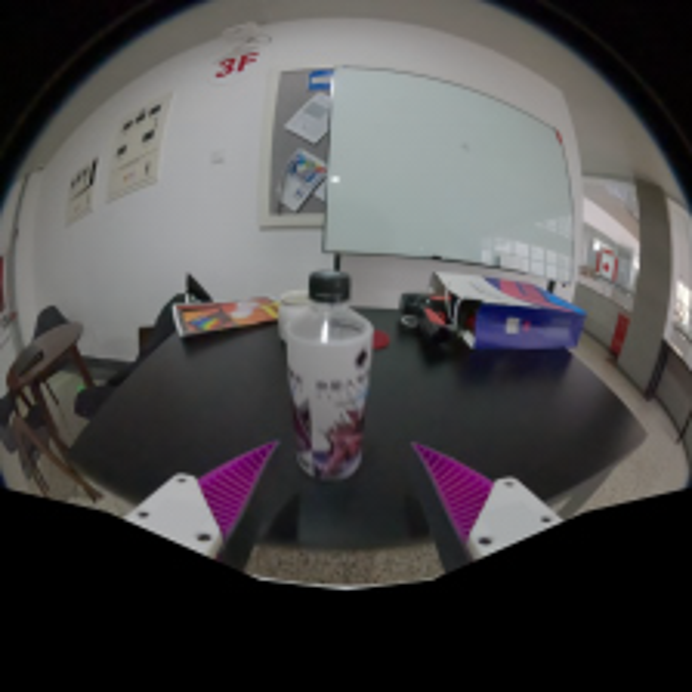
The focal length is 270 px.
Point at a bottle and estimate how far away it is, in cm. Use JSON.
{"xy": [329, 344], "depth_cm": 17.9}
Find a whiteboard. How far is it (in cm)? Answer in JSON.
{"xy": [421, 168], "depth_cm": 82.6}
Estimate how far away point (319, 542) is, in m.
0.179
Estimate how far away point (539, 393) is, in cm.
37.6
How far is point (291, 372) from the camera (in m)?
0.203
